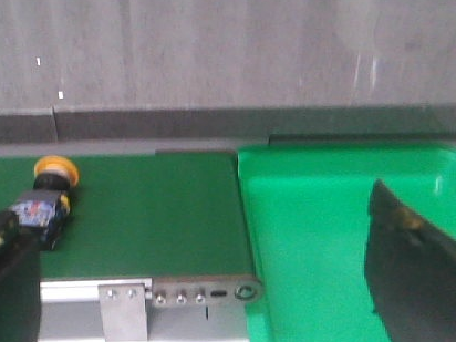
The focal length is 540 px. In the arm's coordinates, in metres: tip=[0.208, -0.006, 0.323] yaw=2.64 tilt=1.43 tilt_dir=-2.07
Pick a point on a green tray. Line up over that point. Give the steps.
Green tray: pixel (334, 242)
Spot straight below the gripper: below the picture
Error right in the picture ~ 0.129 m
Error up in the picture ~ 0.309 m
Picture right, in the arm's axes = (cos(yaw), sin(yaw)) = (cos(2.64), sin(2.64)) = (-0.877, 0.481)
Picture up, in the arm's axes = (-sin(yaw), cos(yaw)) = (-0.481, -0.877)
Move = error right * picture right + error up * picture up = 0.129 * (-0.877, 0.481) + 0.309 * (-0.481, -0.877) = (-0.262, -0.209) m
Goal = tip + move = (0.208, -0.006) + (-0.262, -0.209) = (-0.054, -0.215) m
Length of the move = sqrt((-0.262)**2 + (-0.209)**2) = 0.335 m
Lined up before the move (within 0.02 m)? 0.335 >= 0.02, so no
